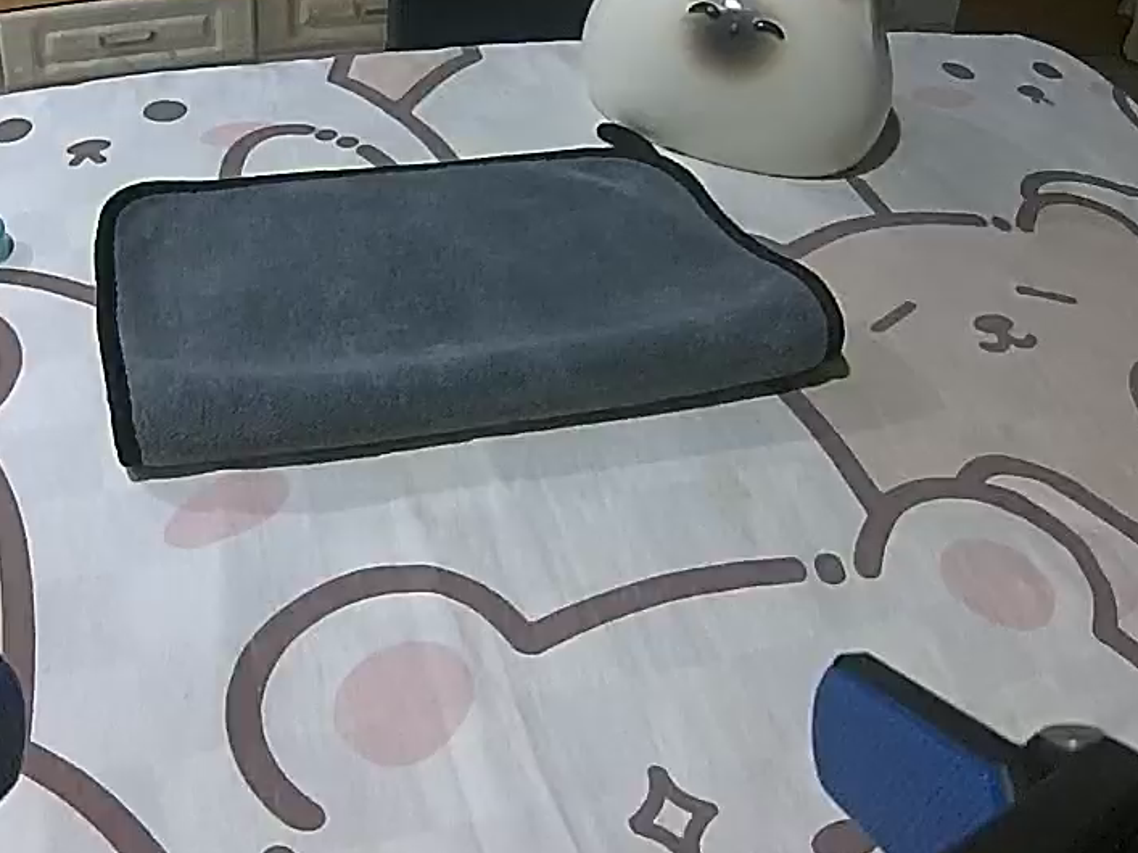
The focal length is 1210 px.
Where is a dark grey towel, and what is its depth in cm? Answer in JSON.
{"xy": [337, 309], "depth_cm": 50.9}
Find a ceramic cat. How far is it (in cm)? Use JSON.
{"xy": [729, 55], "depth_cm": 60.2}
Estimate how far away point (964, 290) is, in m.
0.565
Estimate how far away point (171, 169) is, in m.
0.613
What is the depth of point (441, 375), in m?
0.461
